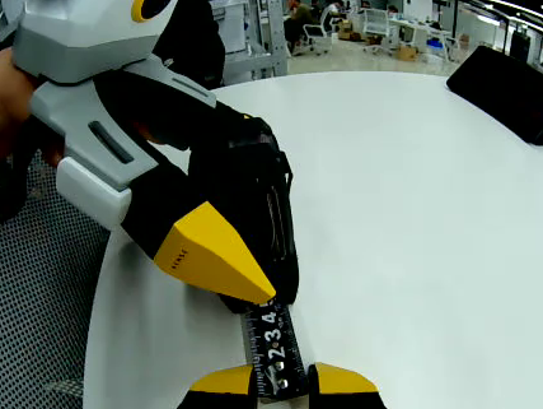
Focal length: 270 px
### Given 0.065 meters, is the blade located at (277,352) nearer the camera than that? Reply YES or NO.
NO

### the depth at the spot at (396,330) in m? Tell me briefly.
Depth: 0.122 meters.

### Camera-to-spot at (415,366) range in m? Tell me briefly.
Estimated at 0.106 meters.

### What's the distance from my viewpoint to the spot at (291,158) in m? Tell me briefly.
Roughly 0.243 meters.

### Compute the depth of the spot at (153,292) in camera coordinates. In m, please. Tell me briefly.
About 0.158 meters from the camera.

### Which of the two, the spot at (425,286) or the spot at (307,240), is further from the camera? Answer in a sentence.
It would be the spot at (307,240).

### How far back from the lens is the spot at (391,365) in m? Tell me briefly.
0.109 meters or so.

